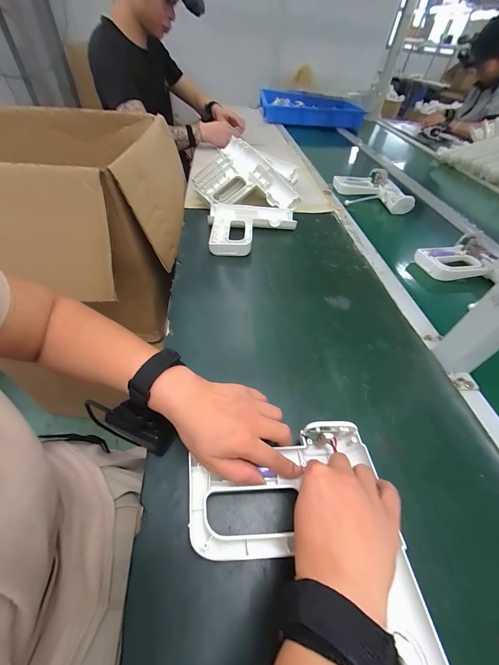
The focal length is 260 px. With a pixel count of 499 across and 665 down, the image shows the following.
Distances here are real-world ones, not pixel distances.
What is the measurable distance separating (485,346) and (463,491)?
0.176m

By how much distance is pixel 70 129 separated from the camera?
74.9cm

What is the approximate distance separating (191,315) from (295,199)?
0.462 m

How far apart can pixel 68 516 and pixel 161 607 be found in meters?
0.139

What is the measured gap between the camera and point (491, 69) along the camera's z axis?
143.6 centimetres

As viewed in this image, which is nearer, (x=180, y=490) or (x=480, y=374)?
(x=180, y=490)

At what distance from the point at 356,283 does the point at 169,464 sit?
17.65 inches

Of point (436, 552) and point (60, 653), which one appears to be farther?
point (436, 552)

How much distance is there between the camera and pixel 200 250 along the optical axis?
1.729 feet

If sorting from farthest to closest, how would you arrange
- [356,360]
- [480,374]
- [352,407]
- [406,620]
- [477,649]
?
[480,374] > [356,360] > [352,407] > [477,649] > [406,620]

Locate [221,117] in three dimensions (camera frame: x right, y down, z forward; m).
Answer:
(-0.109, -0.849, 1.022)

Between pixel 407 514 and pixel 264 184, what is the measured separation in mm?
722

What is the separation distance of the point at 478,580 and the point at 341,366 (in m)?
0.238

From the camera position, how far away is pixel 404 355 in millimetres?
396

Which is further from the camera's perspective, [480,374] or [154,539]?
[480,374]

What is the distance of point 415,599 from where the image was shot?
20.0cm

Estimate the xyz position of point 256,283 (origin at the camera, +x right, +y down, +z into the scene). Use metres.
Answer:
(0.014, -0.094, 0.490)

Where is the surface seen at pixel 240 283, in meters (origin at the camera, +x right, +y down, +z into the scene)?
(-0.017, -0.092, 0.485)

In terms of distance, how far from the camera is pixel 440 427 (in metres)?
0.321

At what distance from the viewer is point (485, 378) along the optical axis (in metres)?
0.639

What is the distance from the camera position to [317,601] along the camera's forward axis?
0.477 ft

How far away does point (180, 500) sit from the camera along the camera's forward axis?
25.5 centimetres

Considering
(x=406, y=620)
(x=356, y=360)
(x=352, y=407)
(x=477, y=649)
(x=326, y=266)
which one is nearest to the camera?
(x=406, y=620)
